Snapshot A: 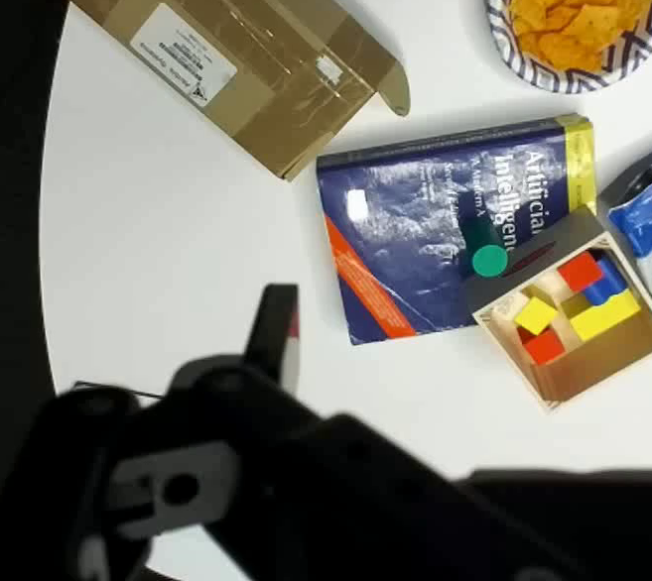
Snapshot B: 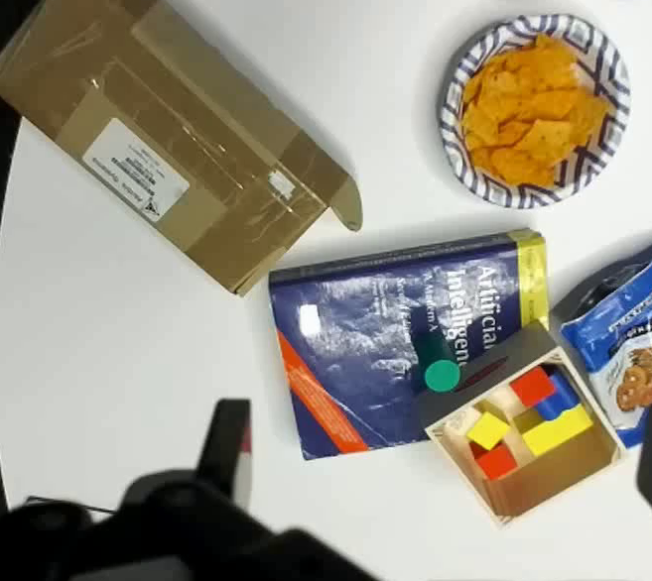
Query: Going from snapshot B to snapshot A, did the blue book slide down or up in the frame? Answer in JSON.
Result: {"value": "up"}
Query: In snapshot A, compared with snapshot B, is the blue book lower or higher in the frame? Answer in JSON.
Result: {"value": "higher"}
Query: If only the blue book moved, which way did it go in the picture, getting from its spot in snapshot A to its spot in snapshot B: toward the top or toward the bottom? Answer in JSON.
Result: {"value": "toward the bottom"}
